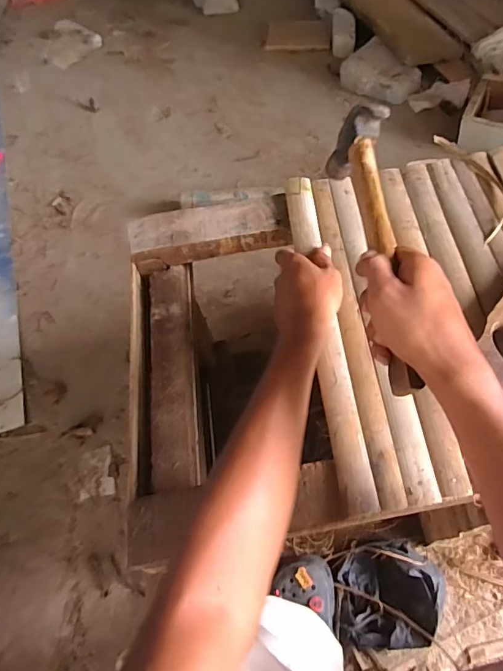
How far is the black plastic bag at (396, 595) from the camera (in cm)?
76.0
